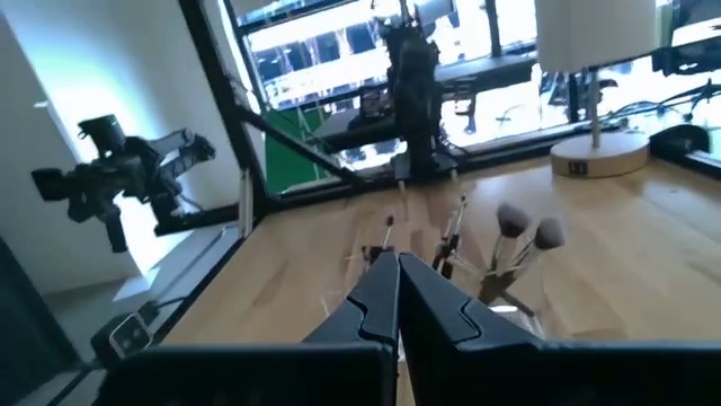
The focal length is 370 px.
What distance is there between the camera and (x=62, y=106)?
6.690ft

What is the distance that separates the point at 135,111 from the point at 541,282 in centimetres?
286.1

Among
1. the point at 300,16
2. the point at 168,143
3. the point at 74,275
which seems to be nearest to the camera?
the point at 168,143

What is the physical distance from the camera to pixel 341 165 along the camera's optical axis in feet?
2.528

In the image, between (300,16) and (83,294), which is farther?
(300,16)

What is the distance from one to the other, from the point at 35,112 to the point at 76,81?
0.280 m

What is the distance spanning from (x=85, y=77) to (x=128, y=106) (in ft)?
0.990

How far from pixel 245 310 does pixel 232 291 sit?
6.6 centimetres

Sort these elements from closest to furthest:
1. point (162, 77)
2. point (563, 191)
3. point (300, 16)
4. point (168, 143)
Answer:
point (563, 191), point (168, 143), point (162, 77), point (300, 16)

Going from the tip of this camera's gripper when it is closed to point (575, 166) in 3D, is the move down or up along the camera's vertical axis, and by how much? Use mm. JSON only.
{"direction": "up", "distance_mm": 78}

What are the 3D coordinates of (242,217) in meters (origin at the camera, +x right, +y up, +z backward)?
(-0.248, -0.026, -0.726)

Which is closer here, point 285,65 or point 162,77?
point 162,77

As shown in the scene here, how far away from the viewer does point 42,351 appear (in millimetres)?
1668

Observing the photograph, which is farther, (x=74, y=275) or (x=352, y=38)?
(x=352, y=38)

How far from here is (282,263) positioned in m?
0.563

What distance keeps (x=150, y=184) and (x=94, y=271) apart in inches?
84.07

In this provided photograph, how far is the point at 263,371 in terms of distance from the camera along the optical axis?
1.36 inches

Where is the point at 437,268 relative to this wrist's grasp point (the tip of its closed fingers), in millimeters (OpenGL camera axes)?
(53, -41, -224)

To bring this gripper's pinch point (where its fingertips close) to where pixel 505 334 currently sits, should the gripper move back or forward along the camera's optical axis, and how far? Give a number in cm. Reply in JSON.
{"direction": "back", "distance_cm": 4.8}

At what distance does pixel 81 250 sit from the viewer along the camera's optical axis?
226.1 centimetres

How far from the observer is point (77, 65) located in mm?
2136

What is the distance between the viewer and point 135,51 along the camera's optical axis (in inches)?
98.46

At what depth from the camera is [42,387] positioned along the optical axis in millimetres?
1631

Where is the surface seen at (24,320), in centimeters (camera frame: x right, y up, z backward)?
(-153.5, -52.2, -161.7)

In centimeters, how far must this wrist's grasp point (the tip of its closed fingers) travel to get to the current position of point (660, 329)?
29.7

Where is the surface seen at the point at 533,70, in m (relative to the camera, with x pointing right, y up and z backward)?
(0.492, 0.396, -1.079)

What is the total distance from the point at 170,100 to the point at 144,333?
268.5cm
